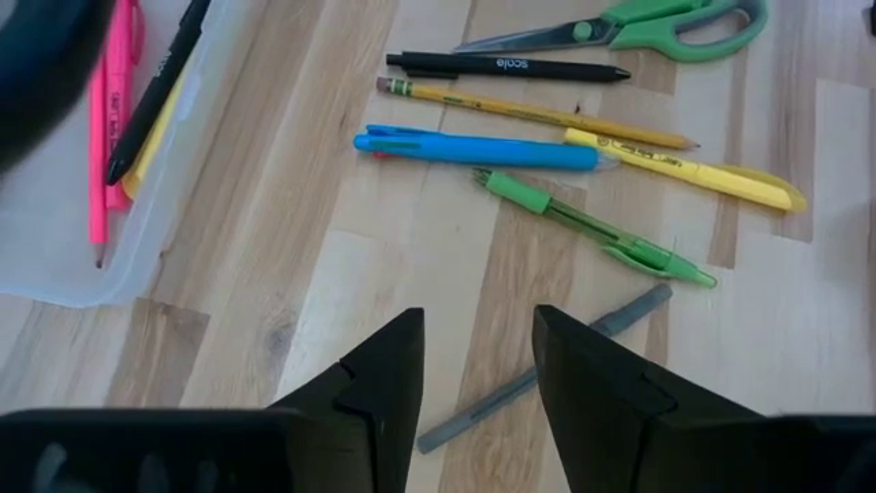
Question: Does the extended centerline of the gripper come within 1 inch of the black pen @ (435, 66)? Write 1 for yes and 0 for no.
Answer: 0

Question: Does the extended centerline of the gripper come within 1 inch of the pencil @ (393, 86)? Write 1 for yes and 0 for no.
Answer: 0

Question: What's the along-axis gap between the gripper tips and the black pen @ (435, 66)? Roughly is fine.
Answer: 7 inches

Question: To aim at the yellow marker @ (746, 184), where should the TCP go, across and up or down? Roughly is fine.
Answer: right by 6 inches, up by 0 inches

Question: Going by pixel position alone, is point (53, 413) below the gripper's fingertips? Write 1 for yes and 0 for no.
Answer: 1

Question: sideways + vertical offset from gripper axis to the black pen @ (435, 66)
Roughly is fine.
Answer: left by 1 inch, up by 3 inches

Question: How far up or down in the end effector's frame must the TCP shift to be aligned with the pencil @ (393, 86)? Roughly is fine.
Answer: up by 2 inches

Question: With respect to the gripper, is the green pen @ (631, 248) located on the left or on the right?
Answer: right

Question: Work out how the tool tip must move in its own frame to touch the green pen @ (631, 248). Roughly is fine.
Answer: right by 4 inches, down by 1 inch, forward by 5 inches

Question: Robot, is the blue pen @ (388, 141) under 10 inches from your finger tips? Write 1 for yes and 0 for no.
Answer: 1

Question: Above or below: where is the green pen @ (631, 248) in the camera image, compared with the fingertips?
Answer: above

